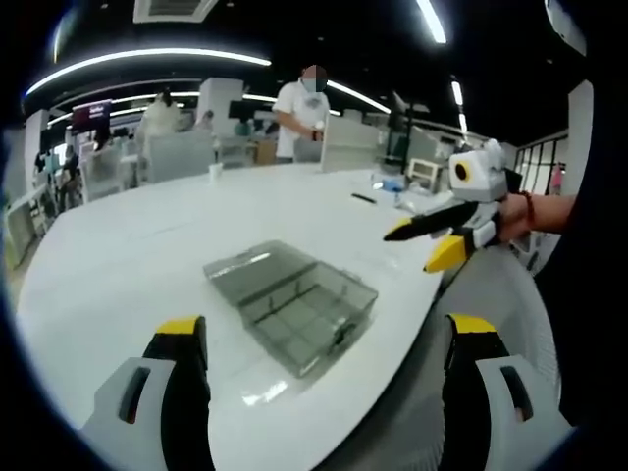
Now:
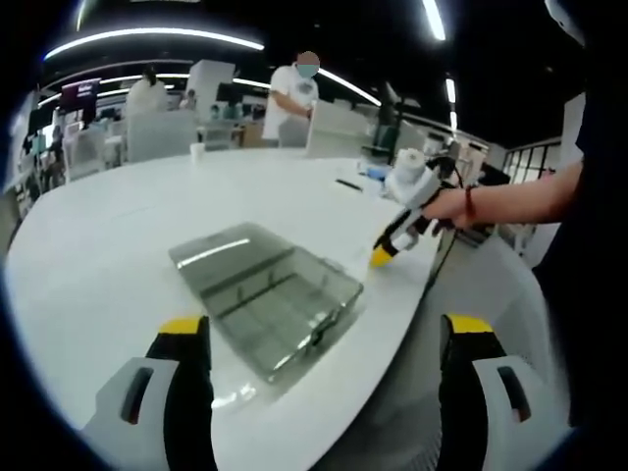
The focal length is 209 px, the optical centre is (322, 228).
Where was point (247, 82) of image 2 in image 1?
[257, 98]
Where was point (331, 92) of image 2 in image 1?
[341, 103]
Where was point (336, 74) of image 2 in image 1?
[344, 85]
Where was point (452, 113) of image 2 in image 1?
[461, 115]
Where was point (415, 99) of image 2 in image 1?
[424, 104]
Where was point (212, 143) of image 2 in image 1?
[228, 160]
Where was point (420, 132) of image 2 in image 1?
[431, 137]
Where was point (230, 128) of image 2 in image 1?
[243, 144]
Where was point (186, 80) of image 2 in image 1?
[197, 98]
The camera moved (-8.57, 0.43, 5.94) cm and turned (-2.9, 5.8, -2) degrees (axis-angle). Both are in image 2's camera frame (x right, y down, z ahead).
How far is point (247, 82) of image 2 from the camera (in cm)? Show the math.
In image 1: (257, 98)
Lens distortion: too large to triangulate
Depth ≈ 403.1 cm
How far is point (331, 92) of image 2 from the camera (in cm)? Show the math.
In image 1: (341, 103)
Lens distortion: too large to triangulate
Depth ≈ 448.3 cm
